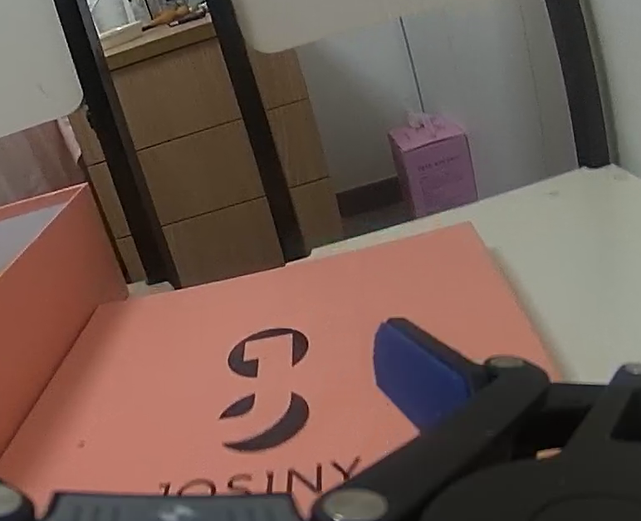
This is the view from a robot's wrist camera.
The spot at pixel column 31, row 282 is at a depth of 0.391 metres.
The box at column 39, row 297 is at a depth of 0.400 metres.
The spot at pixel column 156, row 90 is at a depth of 0.958 metres.
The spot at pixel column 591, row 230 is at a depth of 0.465 metres.
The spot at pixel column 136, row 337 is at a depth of 0.422 metres.
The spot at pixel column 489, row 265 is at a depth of 0.399 metres.
